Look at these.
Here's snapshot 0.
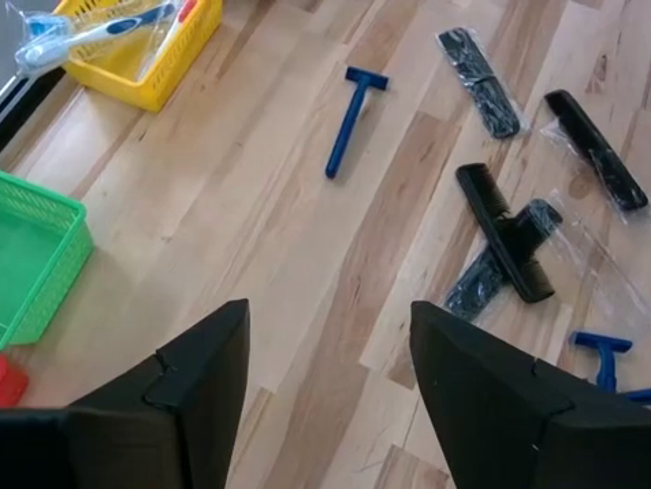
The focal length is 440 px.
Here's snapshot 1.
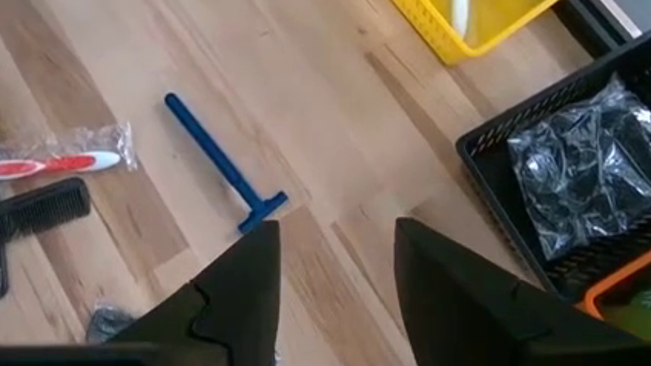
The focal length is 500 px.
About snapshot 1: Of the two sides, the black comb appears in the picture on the left.
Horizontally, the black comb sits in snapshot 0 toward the right.
